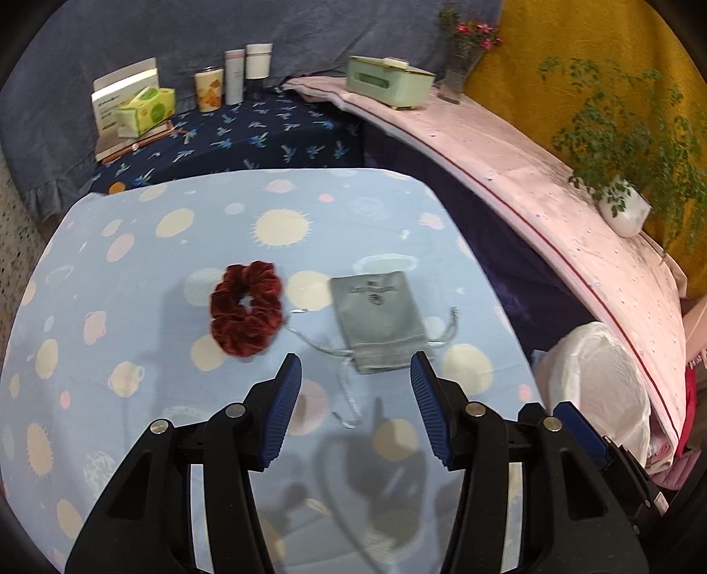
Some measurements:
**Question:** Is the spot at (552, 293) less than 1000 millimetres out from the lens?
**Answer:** yes

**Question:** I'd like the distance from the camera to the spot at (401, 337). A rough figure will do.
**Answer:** 229 millimetres

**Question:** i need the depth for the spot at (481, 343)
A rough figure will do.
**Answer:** 243 millimetres

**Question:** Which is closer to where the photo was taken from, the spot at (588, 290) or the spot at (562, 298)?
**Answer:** the spot at (588, 290)

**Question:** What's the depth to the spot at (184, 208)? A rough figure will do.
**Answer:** 292 millimetres

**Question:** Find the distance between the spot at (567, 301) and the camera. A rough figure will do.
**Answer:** 456 millimetres

